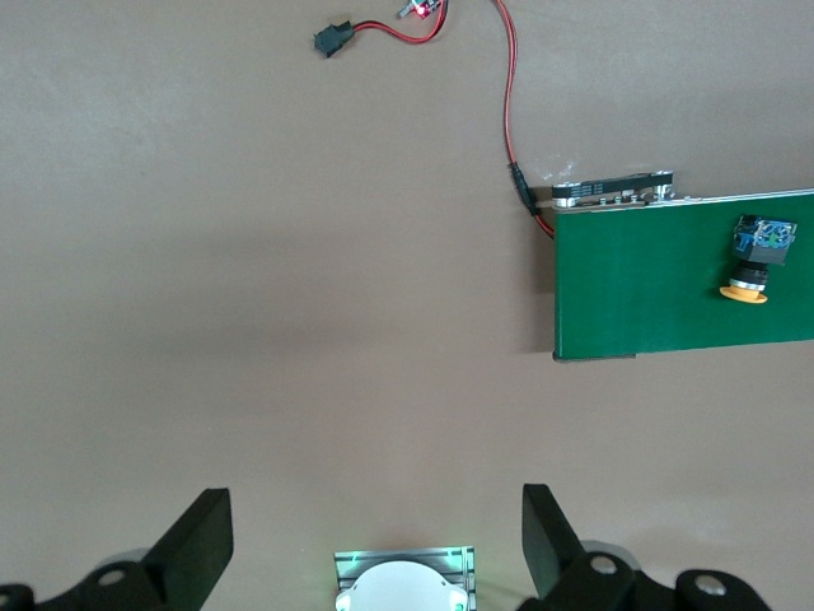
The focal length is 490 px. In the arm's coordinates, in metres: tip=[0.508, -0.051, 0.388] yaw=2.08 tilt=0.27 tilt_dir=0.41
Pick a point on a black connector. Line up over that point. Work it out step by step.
Black connector: pixel (332, 38)
Where the gripper would land: (409, 240)
Error right in the picture ≈ -0.068 m
Error up in the picture ≈ 0.196 m
Picture right, in the arm's axes = (cos(yaw), sin(yaw)) = (cos(2.08), sin(2.08)) = (-0.487, 0.873)
Picture up, in the arm's axes = (-sin(yaw), cos(yaw)) = (-0.873, -0.487)
Move = error right × picture right + error up × picture up = -0.068 × (-0.487, 0.873) + 0.196 × (-0.873, -0.487) = (-0.138, -0.155) m
New position = tip + move = (0.508, -0.051) + (-0.138, -0.155) = (0.370, -0.206) m
Length of the move = √((-0.138)² + (-0.155)²) = 0.208 m
Lined up already (within 0.02 m)? 0.208 ≥ 0.02, so no
